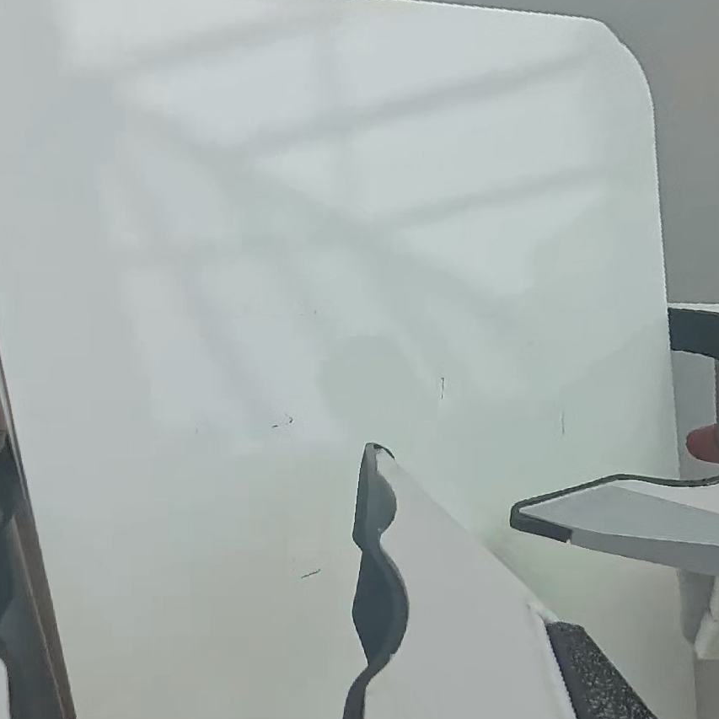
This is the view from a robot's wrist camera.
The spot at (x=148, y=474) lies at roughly 6 in from the camera.
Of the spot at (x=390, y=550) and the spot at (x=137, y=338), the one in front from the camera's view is the spot at (x=390, y=550).
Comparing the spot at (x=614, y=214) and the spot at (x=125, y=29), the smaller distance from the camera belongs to the spot at (x=125, y=29).
